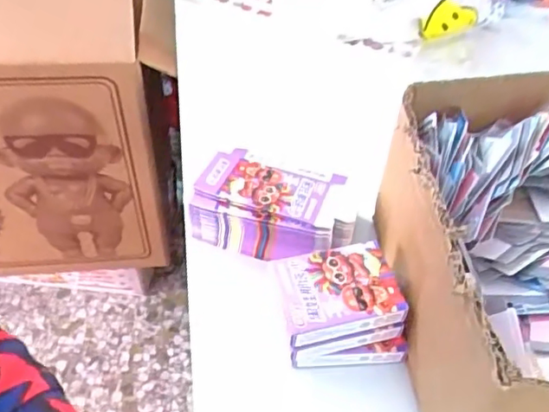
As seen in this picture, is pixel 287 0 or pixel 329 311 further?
pixel 287 0

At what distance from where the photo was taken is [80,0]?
0.720 m

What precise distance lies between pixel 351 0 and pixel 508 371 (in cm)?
54.6

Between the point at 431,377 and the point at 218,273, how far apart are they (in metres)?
0.220

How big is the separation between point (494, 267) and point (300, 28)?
452 mm

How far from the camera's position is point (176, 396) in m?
1.092

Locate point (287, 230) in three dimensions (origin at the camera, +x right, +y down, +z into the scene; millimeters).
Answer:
(12, 21, 490)

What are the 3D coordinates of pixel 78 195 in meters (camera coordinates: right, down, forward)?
(-0.319, -0.018, 0.926)

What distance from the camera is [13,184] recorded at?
90.2 cm

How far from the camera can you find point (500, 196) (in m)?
0.417

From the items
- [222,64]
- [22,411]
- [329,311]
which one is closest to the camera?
[22,411]

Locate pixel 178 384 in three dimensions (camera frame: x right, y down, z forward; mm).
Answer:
(-186, 347, 1105)

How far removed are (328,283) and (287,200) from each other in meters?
0.100

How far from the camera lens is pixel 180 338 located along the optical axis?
1.168 metres

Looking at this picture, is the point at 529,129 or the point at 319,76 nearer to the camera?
the point at 529,129

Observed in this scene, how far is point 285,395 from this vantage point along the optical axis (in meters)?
0.459

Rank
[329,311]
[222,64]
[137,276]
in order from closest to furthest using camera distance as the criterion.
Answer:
[329,311]
[222,64]
[137,276]

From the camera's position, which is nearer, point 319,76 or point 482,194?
point 482,194

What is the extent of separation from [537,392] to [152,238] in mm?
833

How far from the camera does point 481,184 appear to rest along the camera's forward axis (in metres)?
0.416

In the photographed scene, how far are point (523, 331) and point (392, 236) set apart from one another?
0.129 m

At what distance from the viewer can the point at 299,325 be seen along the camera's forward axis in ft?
1.335

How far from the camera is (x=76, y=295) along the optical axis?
123.0cm
